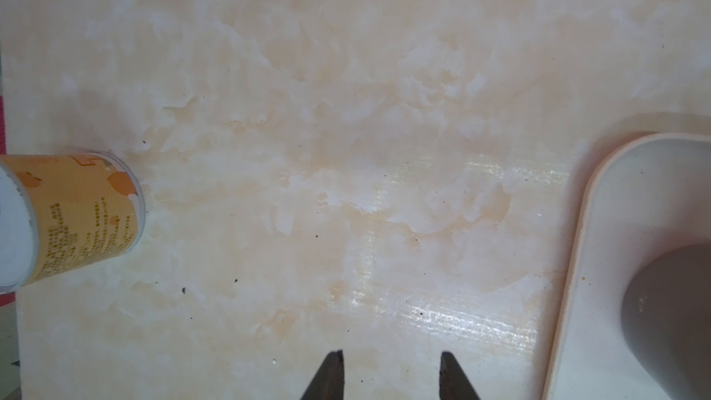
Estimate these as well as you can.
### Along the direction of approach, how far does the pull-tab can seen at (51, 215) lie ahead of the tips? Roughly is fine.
0.08 m

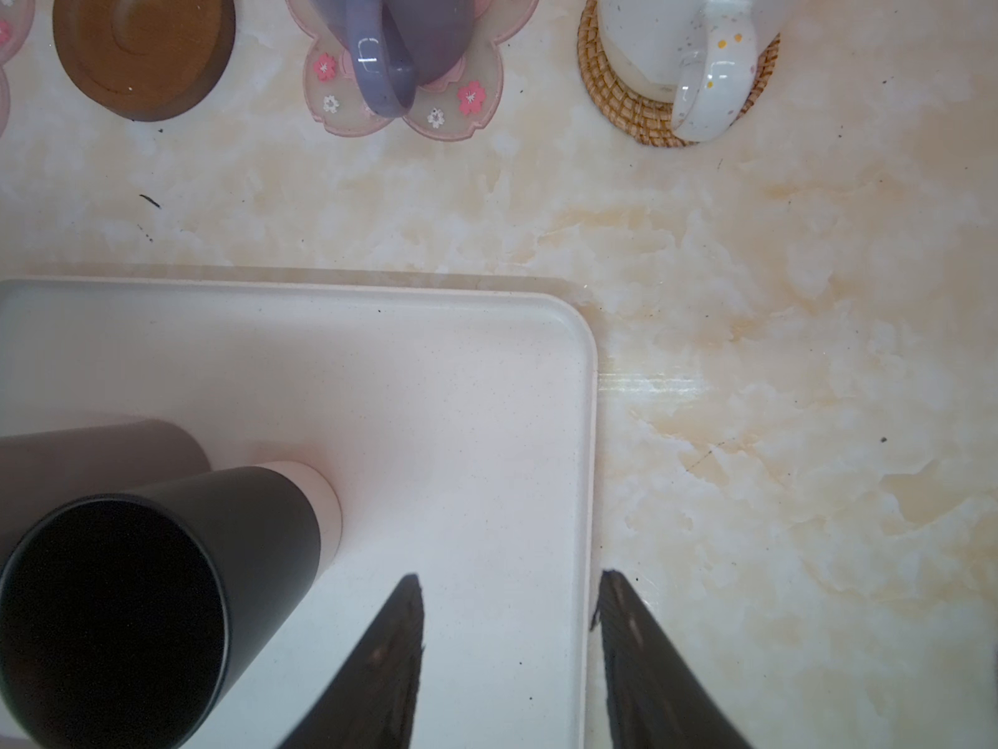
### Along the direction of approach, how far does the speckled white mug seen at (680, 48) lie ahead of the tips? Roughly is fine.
0.15 m

